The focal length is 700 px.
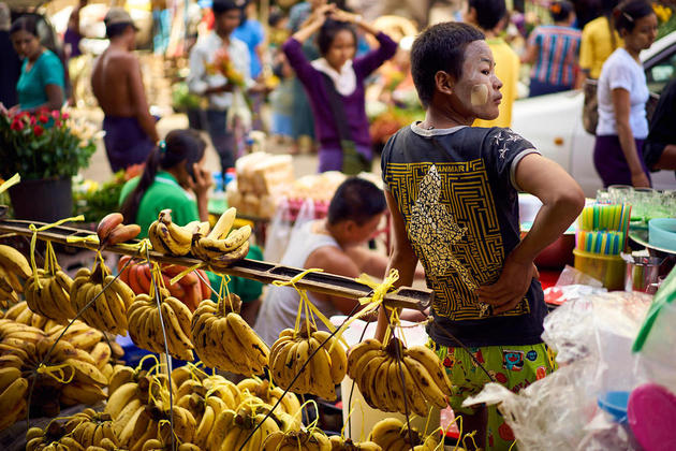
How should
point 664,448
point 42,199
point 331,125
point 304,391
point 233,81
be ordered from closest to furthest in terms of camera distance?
point 664,448 → point 304,391 → point 42,199 → point 331,125 → point 233,81

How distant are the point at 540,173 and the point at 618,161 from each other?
315cm

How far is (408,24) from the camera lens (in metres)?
11.5

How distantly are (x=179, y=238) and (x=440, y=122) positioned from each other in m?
0.78

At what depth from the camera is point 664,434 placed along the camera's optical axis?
1.17 meters

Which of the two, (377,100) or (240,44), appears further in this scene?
(377,100)

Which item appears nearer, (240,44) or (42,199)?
(42,199)

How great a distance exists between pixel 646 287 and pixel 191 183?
2.48 m

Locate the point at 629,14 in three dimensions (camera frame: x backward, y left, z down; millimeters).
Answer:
(-4016, -1679, -1215)

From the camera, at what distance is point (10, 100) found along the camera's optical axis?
22.2 feet

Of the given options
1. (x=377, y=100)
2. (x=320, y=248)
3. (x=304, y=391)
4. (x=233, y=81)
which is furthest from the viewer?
(x=377, y=100)

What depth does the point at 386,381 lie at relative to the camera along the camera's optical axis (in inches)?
65.6

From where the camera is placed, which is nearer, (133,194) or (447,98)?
(447,98)

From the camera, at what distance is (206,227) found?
207cm

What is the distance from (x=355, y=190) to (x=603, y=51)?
11.6 ft

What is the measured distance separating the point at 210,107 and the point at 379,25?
523cm

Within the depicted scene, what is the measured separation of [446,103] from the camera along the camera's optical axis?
186 centimetres

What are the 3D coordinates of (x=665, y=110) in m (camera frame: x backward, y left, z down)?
(-3.65, -1.72, -0.60)

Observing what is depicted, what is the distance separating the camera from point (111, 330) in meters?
2.21

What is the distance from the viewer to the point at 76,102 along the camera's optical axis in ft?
40.8

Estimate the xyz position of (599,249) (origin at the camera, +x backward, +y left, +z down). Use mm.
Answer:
(-2777, -1041, 96)

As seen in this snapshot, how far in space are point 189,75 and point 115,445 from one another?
5.19 metres

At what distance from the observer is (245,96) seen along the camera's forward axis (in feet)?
22.8
